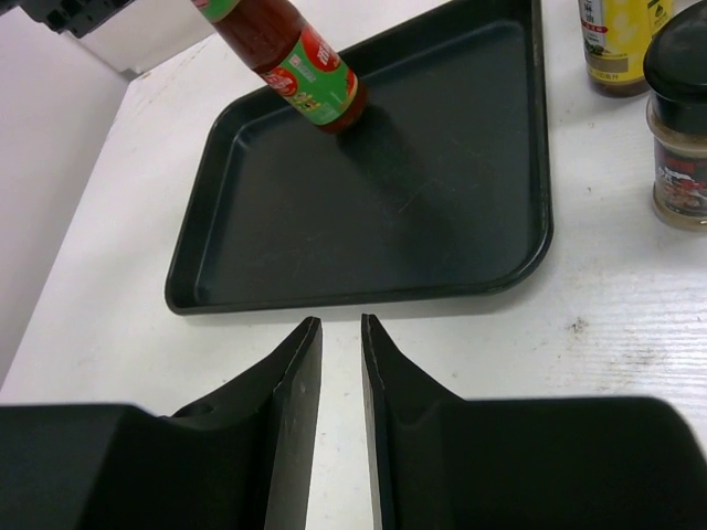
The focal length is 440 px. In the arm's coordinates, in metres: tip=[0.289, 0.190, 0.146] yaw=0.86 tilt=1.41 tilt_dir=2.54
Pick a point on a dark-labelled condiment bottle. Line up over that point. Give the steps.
Dark-labelled condiment bottle: pixel (676, 57)
Going straight down, the gripper lands at: (474, 393)
Error right in the image ~ 0.119 m
Error up in the image ~ 0.071 m
Image right, in the arm's axes = (cos(yaw), sin(yaw)) = (cos(0.86), sin(0.86)) = (0.652, 0.758)
Image up, in the arm's axes = (-sin(yaw), cos(yaw)) = (-0.758, 0.652)
Move = error right * image right + error up * image up = 0.119 * (0.652, 0.758) + 0.071 * (-0.758, 0.652) = (0.024, 0.136) m
Goal = tip + move = (0.289, 0.190) + (0.024, 0.136) = (0.313, 0.326) m
Distance to move = sqrt(0.024**2 + 0.136**2) = 0.138 m
Lined up to begin with (within 0.02 m)? 0.138 >= 0.02, so no
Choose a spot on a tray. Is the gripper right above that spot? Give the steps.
Tray: pixel (423, 203)
Going straight down, the gripper lands at: (474, 393)
Error right in the image ~ -0.016 m
Error up in the image ~ 0.133 m
Image right, in the arm's axes = (cos(yaw), sin(yaw)) = (cos(0.86), sin(0.86)) = (0.652, 0.758)
Image up, in the arm's axes = (-sin(yaw), cos(yaw)) = (-0.758, 0.652)
Move = error right * image right + error up * image up = -0.016 * (0.652, 0.758) + 0.133 * (-0.758, 0.652) = (-0.111, 0.075) m
Goal = tip + move = (0.289, 0.190) + (-0.111, 0.075) = (0.178, 0.265) m
Distance to move = sqrt((-0.111)**2 + 0.075**2) = 0.134 m
Lined up (within 0.02 m)? 0.134 >= 0.02, so no
